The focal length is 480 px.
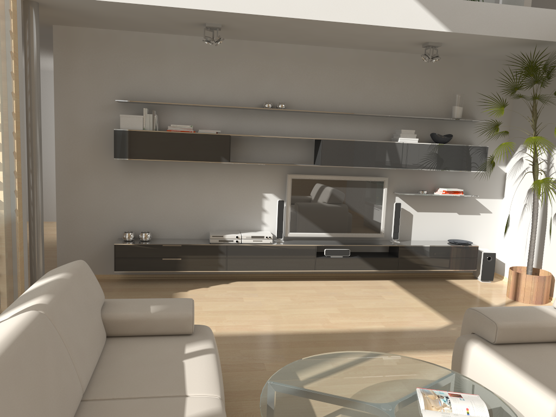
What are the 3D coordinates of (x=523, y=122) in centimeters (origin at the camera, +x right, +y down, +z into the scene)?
(295, -103, 579)

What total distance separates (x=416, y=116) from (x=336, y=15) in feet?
6.33

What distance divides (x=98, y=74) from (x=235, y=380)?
359 cm

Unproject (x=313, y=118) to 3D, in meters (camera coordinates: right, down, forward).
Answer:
(0.41, -1.05, 5.58)

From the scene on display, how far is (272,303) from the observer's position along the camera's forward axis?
4806 millimetres

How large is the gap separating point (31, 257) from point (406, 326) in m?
3.47

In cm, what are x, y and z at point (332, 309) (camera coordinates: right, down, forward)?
(53, 98, 471)

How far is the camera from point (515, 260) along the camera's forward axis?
19.3 feet

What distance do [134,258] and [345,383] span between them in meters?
3.30

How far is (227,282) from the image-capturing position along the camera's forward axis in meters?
5.47

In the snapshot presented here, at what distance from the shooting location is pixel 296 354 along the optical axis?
12.0 feet

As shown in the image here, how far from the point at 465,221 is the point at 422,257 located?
2.78ft

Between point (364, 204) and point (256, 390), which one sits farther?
point (364, 204)

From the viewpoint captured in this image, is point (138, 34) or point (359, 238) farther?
point (359, 238)

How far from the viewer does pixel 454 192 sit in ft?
18.9

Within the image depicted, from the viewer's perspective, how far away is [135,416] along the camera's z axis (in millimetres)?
1998

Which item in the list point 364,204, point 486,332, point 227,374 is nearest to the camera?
point 486,332

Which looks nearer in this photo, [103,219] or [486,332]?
[486,332]

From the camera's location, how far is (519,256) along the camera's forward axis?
581 centimetres

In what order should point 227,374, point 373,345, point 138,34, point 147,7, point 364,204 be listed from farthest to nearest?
point 364,204 → point 138,34 → point 147,7 → point 373,345 → point 227,374

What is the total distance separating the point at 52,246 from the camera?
22.6 feet

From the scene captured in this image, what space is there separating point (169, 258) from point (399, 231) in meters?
2.79

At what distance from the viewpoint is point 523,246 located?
5.75 metres
